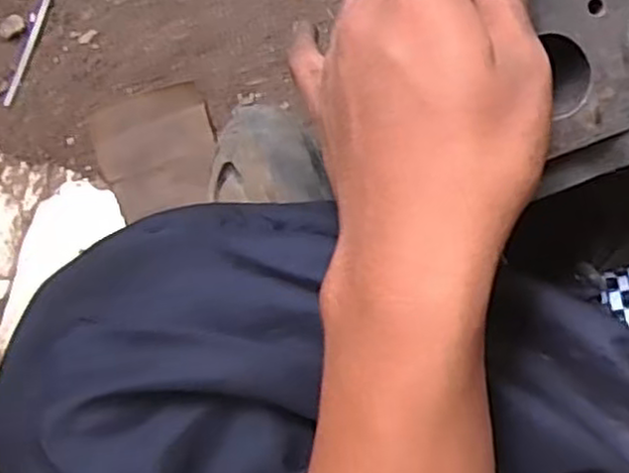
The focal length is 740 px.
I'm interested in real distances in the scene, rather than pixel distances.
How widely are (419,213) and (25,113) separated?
0.34 meters

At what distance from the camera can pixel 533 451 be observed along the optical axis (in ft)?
1.01

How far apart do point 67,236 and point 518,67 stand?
0.34 meters

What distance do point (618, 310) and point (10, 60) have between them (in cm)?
40.8

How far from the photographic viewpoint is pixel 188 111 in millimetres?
482

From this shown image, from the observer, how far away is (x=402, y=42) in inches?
9.39

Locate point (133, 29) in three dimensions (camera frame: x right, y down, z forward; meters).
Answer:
(-0.119, -0.137, 0.480)

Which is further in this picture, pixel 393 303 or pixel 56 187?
pixel 56 187

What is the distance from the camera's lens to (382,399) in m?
0.23

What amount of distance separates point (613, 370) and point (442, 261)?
0.15 metres

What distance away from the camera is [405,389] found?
0.23m

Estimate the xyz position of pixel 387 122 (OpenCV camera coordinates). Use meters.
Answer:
(0.024, -0.037, 0.238)

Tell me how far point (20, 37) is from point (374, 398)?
1.230 feet

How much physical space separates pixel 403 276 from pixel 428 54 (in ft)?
0.24

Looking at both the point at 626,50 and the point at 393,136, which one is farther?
the point at 626,50

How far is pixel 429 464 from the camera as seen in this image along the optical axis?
234mm

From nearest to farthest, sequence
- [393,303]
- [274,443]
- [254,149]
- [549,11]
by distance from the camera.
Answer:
[393,303] < [274,443] < [549,11] < [254,149]

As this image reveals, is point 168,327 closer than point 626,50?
Yes

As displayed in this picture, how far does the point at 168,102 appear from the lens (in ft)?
1.58

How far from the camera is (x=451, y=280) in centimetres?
22.6

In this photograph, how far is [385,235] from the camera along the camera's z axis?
23.5 centimetres

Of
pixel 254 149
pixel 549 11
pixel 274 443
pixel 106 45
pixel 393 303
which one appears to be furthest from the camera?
pixel 106 45

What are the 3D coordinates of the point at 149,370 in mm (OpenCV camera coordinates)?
(-56, 45, 257)
